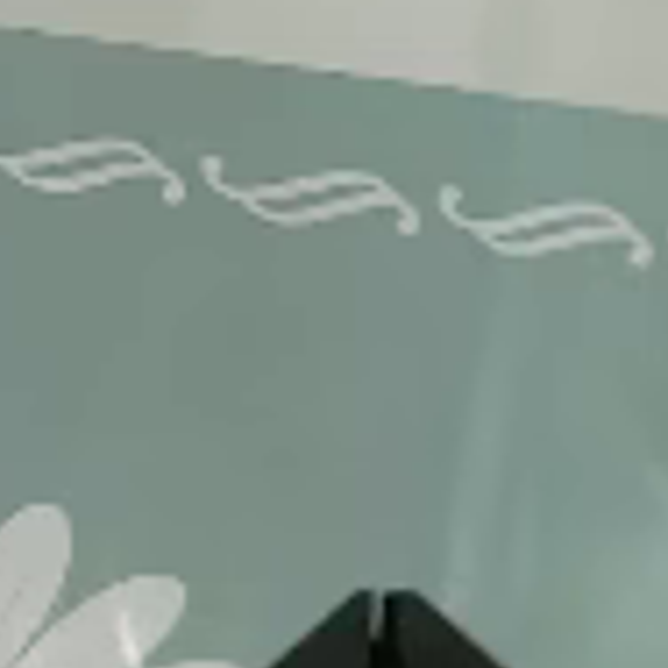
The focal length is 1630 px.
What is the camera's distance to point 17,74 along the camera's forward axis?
0.849 ft

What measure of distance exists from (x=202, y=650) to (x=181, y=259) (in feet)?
0.245

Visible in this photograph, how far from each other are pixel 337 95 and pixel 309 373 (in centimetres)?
4.8

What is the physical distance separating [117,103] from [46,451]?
6.4 centimetres

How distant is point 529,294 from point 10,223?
86 millimetres

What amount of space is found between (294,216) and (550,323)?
0.046 m

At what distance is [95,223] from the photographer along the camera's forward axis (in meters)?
0.267

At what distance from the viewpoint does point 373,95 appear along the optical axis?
0.258 meters

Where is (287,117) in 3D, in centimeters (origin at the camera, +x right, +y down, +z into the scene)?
(-0.7, -3.5, 26.0)

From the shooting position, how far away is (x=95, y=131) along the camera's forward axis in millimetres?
262

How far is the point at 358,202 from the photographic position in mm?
264

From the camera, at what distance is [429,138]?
26.0cm

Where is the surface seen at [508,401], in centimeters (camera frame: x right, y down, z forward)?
(3.0, 1.1, 27.6)

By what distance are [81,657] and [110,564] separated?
2.0cm

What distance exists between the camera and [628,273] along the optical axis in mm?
267

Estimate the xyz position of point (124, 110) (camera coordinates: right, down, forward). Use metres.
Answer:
(-0.033, -0.036, 0.260)

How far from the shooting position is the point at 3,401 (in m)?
0.280

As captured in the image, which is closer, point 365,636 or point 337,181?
point 365,636

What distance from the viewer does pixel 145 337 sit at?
0.274 m

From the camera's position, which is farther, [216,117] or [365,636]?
[216,117]
